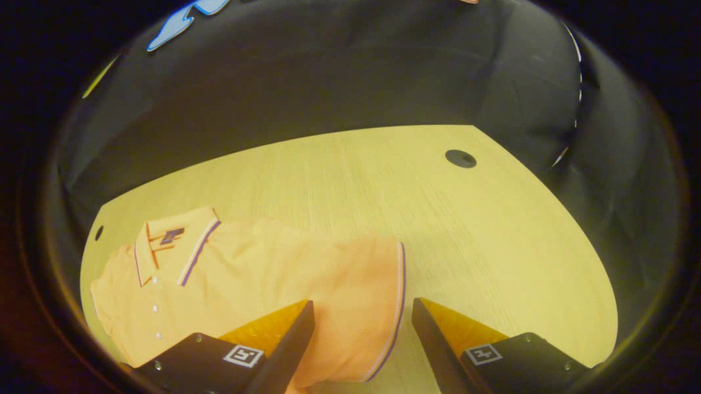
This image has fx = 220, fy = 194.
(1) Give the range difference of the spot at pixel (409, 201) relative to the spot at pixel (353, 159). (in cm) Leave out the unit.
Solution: -8.4
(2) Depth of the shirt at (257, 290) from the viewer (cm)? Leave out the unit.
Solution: 17.1
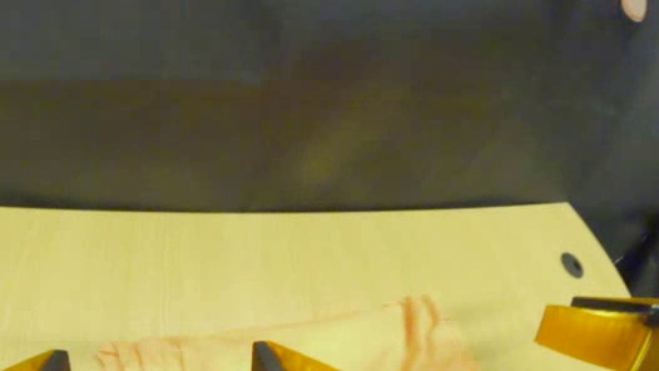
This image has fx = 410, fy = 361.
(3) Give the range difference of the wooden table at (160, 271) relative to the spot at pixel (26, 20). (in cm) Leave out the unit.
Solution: 14.2
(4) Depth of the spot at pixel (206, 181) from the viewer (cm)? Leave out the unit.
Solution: 43.8
